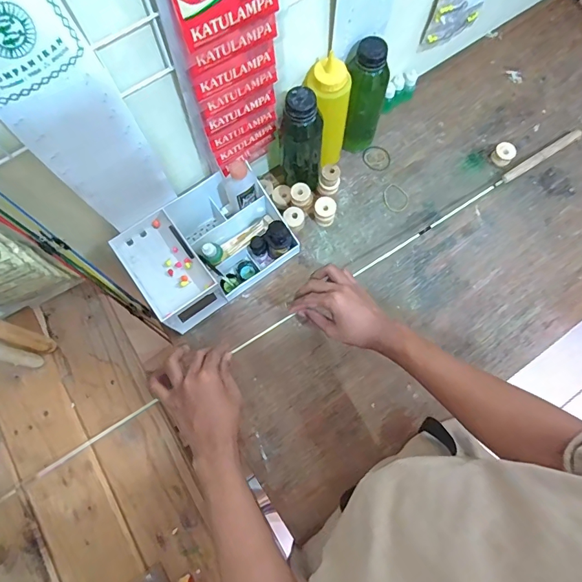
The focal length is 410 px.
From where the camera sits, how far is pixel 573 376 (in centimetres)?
133.8

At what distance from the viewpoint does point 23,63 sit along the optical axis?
29.2 cm

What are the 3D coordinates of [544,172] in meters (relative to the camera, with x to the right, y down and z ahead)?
(0.428, -0.201, 0.687)

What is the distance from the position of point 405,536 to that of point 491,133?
2.204 feet

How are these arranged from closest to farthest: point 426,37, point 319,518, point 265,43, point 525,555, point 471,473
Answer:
1. point 525,555
2. point 471,473
3. point 265,43
4. point 319,518
5. point 426,37

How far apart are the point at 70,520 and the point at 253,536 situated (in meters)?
0.24

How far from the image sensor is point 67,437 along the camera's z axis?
50.9 centimetres

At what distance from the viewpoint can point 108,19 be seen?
0.34m

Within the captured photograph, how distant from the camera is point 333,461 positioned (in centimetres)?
57.9

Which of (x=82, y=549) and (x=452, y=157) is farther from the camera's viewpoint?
(x=452, y=157)

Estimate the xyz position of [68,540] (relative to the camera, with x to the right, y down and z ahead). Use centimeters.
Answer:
(-26.2, 29.4, 47.9)

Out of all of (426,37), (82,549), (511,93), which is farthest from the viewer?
(511,93)

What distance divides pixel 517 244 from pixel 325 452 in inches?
17.73

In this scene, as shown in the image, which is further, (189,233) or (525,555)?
(189,233)

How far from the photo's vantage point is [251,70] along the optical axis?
0.44m

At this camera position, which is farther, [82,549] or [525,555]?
[82,549]

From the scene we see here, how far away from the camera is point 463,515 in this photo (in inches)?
12.35

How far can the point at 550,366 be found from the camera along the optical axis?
1.36m

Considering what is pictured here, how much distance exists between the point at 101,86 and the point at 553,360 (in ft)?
4.94

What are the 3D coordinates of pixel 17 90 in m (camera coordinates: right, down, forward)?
(-0.206, -0.151, 0.306)

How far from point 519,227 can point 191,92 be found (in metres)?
0.55

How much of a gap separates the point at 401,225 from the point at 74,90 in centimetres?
49.5

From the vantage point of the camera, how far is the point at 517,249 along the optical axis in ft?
2.16
